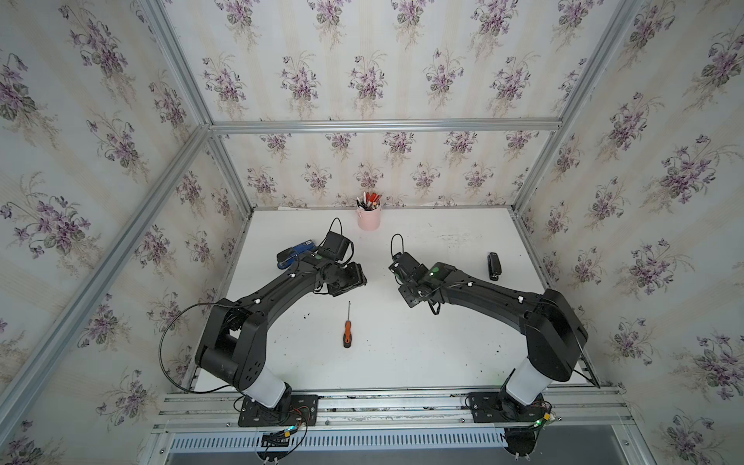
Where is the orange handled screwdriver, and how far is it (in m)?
(347, 337), 0.852 m
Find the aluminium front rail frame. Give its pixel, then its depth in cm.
(581, 411), 76.0 cm
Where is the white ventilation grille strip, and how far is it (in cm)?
(453, 440), 71.3 cm
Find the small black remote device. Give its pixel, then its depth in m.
(494, 262), 1.011 m
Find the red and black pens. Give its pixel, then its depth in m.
(369, 202), 1.110 m
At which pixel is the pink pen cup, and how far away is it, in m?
(368, 220), 1.140 m
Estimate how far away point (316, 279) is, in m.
0.612
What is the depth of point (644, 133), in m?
0.717
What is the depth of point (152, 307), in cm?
74.1
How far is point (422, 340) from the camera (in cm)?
87.5
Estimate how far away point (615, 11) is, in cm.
74.9
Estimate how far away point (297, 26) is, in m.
0.774
